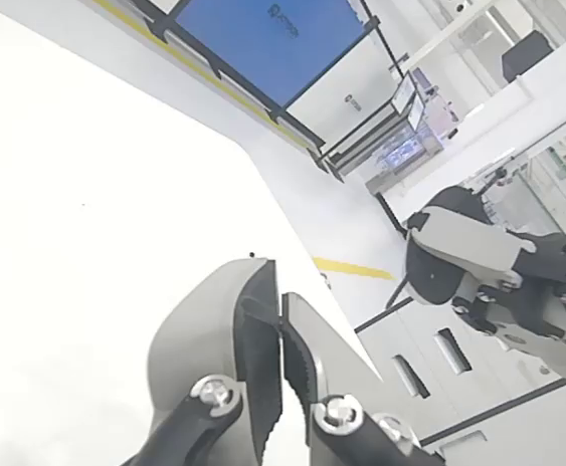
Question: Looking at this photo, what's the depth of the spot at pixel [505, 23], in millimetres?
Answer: 4414

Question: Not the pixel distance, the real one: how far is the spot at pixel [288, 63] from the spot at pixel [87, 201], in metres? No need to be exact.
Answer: 2.97

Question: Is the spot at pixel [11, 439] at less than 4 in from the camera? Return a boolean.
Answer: false

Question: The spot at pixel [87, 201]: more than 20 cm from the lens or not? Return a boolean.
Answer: true

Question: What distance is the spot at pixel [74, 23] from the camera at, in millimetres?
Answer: 1816

